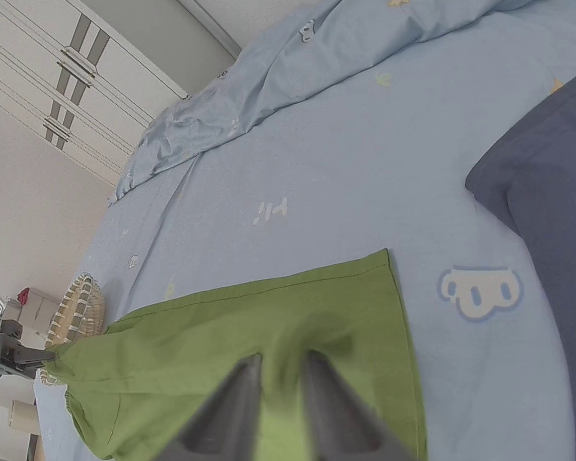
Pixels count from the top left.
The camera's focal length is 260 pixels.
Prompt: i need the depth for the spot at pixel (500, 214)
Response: About 5.9 in.

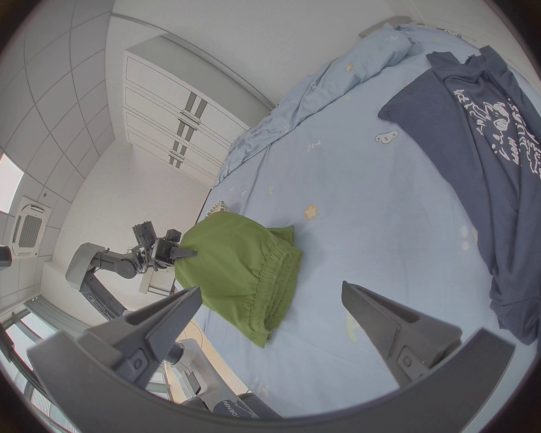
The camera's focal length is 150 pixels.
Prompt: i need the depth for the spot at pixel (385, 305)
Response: About 2.1 in.

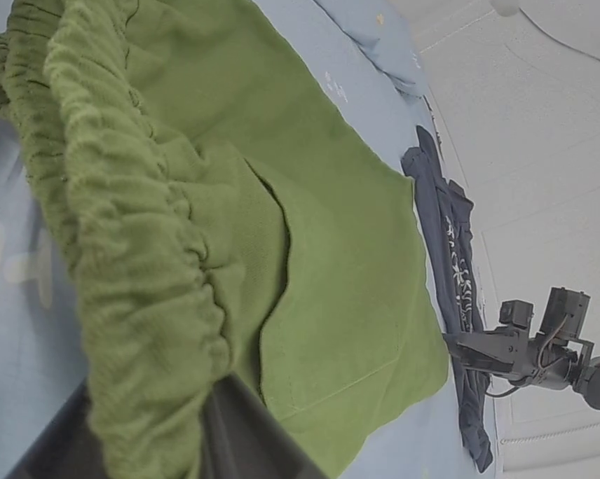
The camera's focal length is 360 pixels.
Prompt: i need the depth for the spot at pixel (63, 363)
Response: About 4.2 in.

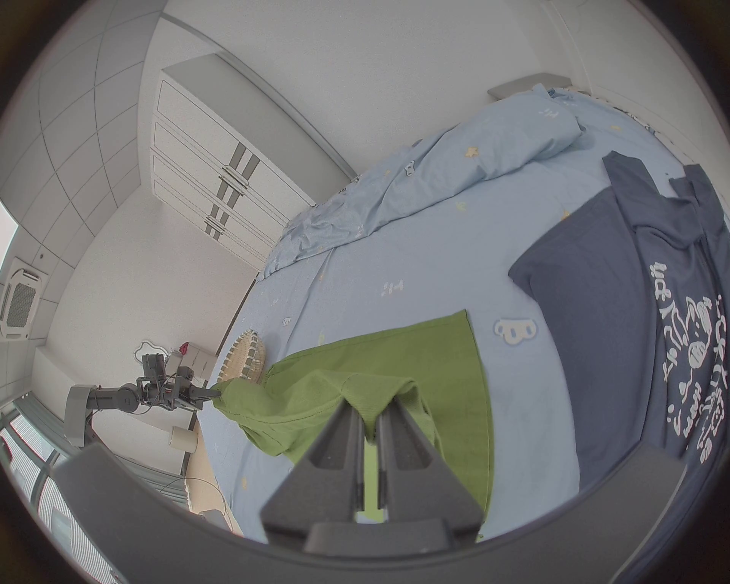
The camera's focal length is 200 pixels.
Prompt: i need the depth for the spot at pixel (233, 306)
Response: About 103.4 in.

